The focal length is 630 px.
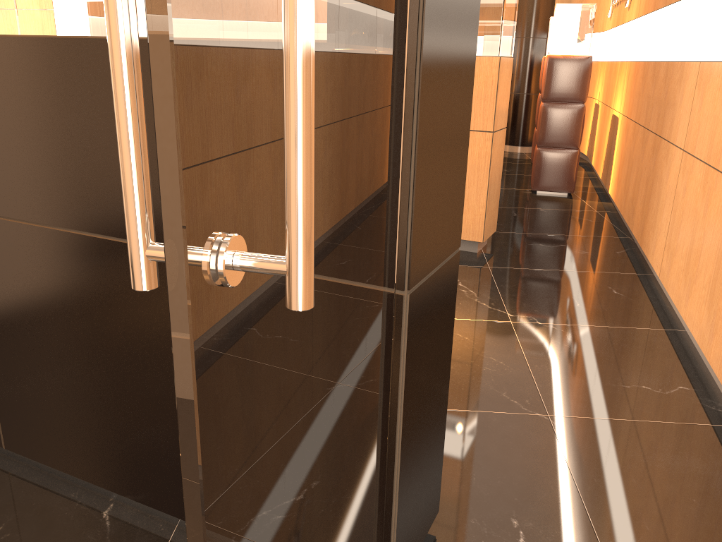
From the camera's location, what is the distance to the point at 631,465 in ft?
7.70

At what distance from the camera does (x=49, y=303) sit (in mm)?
1908

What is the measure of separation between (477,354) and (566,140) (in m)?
4.42

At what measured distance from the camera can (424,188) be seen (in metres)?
1.36

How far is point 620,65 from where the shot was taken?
6903 millimetres

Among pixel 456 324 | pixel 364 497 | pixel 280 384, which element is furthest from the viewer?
pixel 456 324

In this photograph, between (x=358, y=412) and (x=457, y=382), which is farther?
(x=457, y=382)

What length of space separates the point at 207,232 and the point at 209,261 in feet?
0.08

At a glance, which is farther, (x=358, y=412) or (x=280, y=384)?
(x=358, y=412)

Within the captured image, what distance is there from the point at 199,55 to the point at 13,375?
2.01 meters

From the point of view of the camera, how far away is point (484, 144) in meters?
4.56

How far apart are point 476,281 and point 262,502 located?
3.67 m

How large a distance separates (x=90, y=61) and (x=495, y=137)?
3.46 meters

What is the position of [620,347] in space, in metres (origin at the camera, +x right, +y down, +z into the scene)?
(1.38, 0.41, 3.32)

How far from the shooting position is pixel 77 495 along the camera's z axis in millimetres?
2104

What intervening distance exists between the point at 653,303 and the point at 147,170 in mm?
3968

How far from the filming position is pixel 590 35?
256 inches

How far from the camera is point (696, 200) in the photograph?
344 cm

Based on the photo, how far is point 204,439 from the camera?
0.53 metres

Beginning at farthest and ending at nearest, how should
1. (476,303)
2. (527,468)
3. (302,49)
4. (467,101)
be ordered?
(476,303) > (527,468) > (467,101) > (302,49)

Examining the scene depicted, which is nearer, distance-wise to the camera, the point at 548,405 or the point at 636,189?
the point at 548,405

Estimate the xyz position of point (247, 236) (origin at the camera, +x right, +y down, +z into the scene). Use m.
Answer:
(-0.10, -0.03, 0.58)

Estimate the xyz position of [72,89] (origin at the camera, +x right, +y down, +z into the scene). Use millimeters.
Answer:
(-748, -471, 1621)
